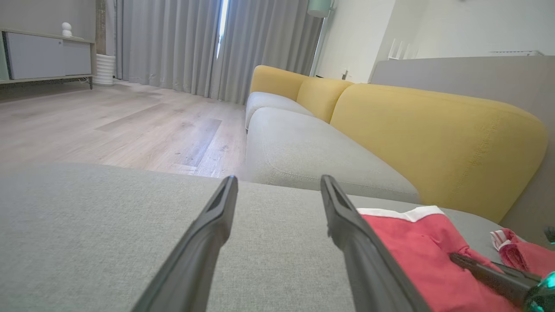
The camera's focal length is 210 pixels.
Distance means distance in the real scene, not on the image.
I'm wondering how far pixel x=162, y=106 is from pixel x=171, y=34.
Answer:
Approximately 149.1 cm
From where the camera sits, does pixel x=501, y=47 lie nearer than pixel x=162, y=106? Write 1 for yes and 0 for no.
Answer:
1
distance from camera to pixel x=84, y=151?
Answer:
Approximately 105.6 cm
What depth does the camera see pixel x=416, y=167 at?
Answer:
Approximately 79.1 cm
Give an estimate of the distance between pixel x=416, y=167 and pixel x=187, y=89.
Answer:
Approximately 338.8 cm
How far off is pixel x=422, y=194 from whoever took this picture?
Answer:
Approximately 74.2 cm
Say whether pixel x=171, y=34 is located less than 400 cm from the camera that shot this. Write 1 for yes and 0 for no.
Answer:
1
